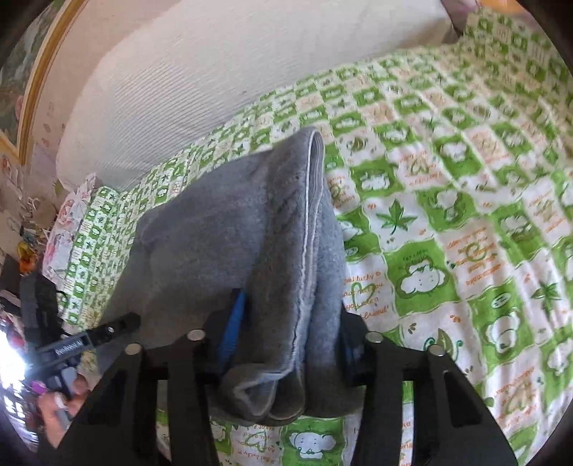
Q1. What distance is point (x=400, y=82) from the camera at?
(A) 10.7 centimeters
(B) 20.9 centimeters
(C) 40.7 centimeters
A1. (B)

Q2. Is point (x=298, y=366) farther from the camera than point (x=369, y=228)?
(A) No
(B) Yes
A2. (A)

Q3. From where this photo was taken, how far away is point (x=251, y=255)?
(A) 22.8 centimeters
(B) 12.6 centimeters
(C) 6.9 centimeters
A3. (B)

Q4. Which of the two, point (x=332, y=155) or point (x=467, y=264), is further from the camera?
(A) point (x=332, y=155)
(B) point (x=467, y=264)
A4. (A)

